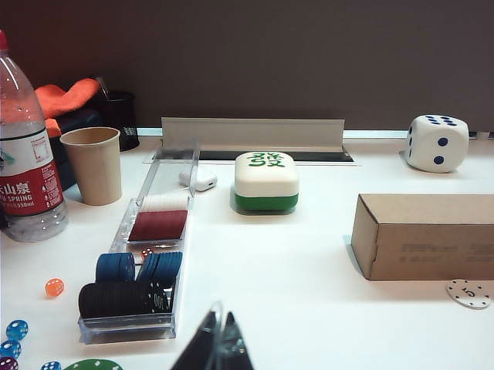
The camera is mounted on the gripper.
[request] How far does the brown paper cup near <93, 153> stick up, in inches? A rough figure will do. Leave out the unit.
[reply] 4
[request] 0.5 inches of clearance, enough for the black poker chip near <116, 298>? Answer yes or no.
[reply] no
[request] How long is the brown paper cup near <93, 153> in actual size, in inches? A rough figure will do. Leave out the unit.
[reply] 4
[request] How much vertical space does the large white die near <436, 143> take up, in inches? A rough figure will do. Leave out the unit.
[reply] 3
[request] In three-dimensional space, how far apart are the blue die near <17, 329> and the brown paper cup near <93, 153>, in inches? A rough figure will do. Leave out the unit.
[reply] 9
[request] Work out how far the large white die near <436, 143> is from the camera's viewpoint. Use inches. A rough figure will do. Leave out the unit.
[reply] 23
